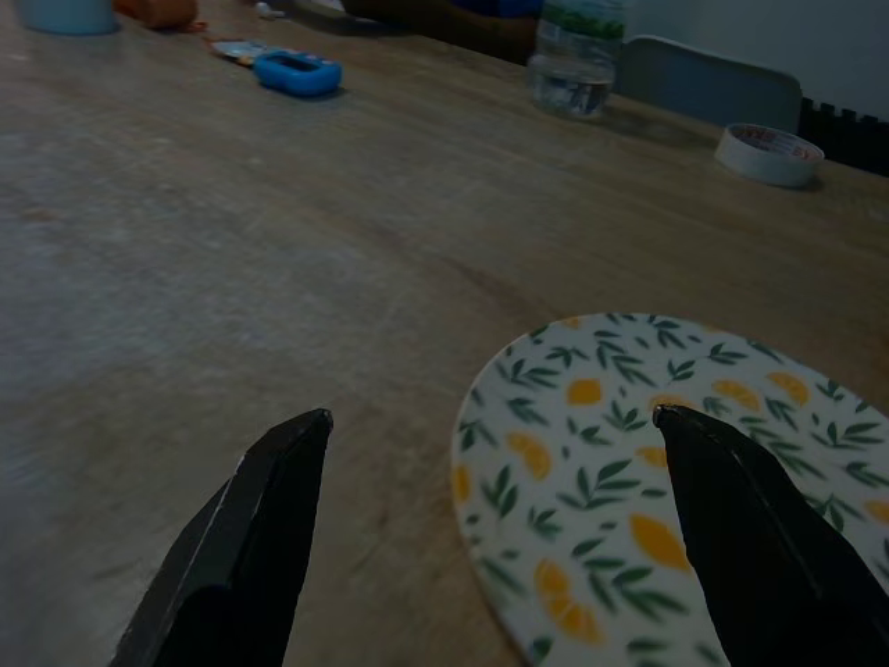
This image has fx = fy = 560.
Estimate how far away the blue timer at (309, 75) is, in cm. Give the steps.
Actual size ≈ 7.5 cm
Endpoints: (253, 67), (341, 80)
Size in pixels = √((341 − 253)² + (80 − 67)²) = 89 px
Distance from the camera = focal length × actual size ÷ size in pixels = 560 × 7.5 ÷ 89 = 47.2 cm
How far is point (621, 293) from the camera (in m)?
0.30
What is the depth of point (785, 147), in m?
0.52
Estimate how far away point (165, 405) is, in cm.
20.2
